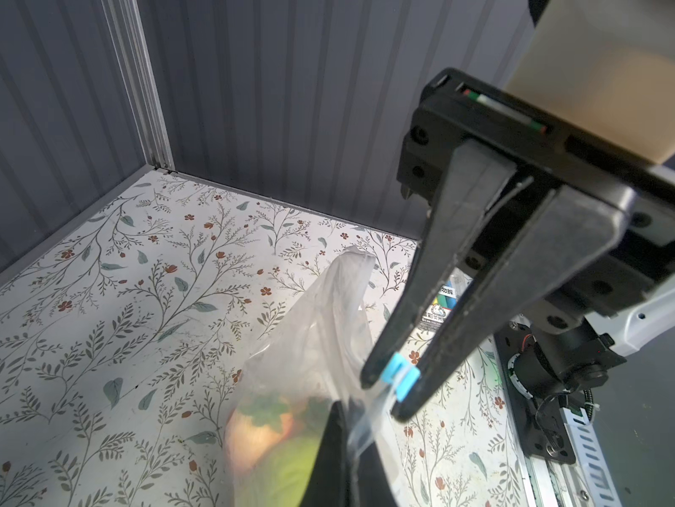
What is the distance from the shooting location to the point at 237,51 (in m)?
0.498

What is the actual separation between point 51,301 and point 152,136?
374 mm

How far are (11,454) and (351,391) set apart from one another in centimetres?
39.8

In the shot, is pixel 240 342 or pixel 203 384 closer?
pixel 203 384

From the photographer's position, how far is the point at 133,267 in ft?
1.452

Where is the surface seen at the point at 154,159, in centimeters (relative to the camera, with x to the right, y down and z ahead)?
(-41.0, -19.7, 64.9)

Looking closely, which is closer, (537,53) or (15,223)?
(537,53)

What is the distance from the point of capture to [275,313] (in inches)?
17.07

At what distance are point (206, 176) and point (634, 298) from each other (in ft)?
2.425

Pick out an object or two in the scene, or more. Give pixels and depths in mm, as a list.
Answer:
- light-blue slider [400,377]: 82 mm

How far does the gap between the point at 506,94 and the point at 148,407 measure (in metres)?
0.415

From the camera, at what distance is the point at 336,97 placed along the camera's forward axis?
0.515 meters

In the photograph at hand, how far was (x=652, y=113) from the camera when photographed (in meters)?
0.077

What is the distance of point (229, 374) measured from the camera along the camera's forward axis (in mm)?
364

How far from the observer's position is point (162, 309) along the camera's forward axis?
40.6cm

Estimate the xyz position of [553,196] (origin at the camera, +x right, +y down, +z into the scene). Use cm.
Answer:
(6.2, -1.5, 8.0)

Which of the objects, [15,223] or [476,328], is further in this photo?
[15,223]

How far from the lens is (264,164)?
2.068 ft
